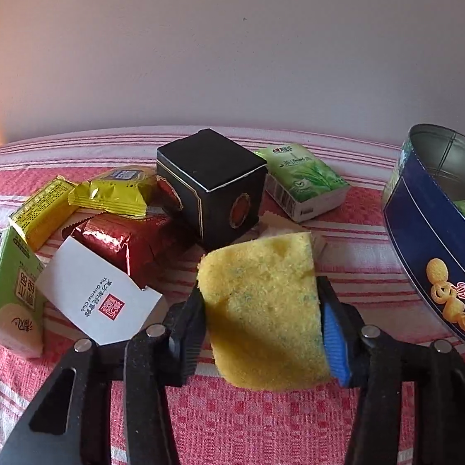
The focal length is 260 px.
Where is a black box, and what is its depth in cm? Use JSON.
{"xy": [213, 184], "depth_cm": 13.8}
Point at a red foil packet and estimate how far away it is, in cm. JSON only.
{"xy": [122, 242], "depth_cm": 12.9}
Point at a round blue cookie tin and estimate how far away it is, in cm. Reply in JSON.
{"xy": [461, 263], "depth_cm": 12.1}
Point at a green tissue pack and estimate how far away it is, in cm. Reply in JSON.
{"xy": [304, 180], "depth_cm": 19.3}
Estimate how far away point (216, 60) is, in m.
0.263
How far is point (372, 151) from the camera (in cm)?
30.0
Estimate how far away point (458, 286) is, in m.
0.124
